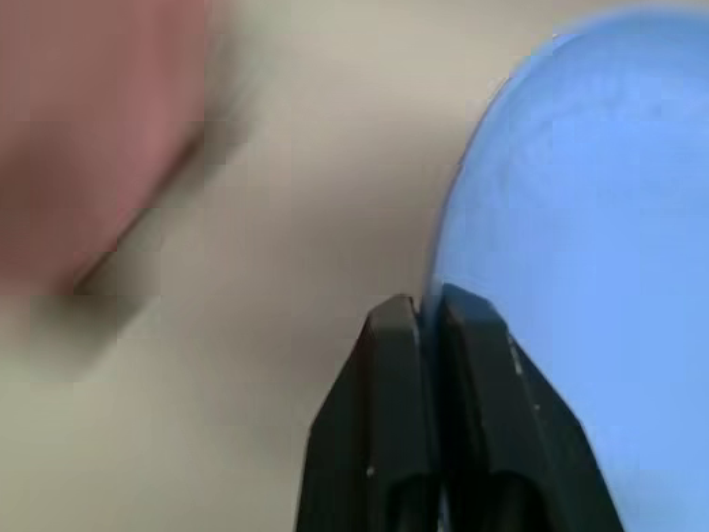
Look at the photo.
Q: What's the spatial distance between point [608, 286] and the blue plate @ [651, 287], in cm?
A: About 1.4 centimeters
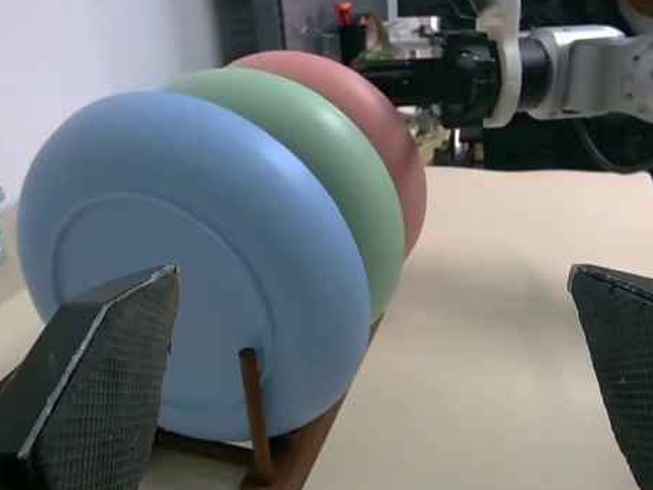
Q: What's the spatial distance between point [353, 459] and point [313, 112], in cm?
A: About 18.1 centimeters
